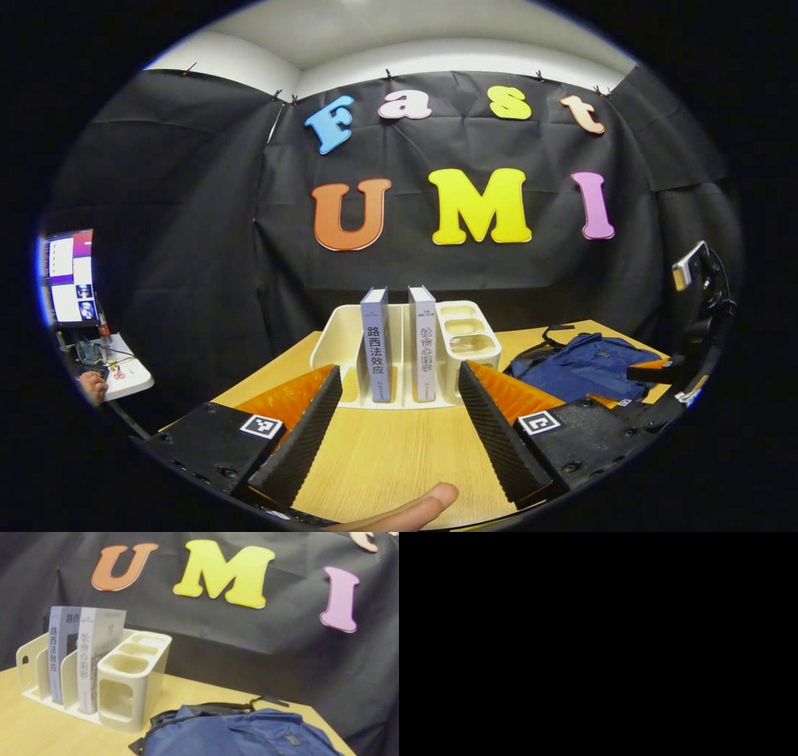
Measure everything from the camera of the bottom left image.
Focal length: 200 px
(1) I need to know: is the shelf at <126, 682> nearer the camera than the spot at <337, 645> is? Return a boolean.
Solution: true
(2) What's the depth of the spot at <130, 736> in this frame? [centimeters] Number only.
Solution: 32.8
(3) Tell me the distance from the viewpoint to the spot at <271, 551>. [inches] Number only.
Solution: 27.5
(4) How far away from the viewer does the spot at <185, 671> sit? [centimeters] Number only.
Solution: 78.1
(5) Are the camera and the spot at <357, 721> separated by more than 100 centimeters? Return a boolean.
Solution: false
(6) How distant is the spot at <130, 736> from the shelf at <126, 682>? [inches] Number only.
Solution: 5.0
